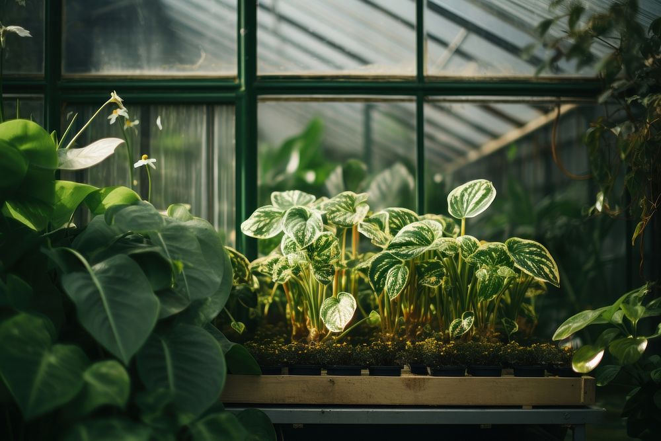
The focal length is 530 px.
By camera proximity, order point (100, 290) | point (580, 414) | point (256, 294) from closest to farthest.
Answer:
point (100, 290), point (580, 414), point (256, 294)

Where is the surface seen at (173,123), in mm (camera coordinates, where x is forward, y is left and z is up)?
(2887, 862, 533)

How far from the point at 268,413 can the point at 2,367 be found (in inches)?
41.9

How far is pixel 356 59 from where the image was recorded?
2883 millimetres

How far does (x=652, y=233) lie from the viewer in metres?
2.87

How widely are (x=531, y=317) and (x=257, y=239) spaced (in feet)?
4.74

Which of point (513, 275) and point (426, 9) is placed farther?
point (426, 9)

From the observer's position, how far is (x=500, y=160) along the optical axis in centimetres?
285

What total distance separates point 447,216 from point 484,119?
57cm

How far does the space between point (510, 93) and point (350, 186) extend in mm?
1000

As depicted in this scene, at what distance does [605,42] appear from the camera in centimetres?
273

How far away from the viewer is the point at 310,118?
2.88 m

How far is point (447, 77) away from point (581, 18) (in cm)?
76

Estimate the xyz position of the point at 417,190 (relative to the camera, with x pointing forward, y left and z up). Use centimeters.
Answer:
(286, -47, 16)

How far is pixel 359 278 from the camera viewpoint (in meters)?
2.88

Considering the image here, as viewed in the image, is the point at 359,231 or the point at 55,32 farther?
the point at 55,32

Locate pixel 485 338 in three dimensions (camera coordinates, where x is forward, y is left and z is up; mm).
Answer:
(2320, -684, -522)

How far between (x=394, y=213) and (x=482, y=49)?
1157 mm

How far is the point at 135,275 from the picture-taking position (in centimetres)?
151

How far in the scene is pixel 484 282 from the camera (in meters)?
2.13

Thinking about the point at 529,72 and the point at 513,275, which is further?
the point at 529,72

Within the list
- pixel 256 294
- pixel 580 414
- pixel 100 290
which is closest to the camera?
pixel 100 290

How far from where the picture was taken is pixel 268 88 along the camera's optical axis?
2.84 meters
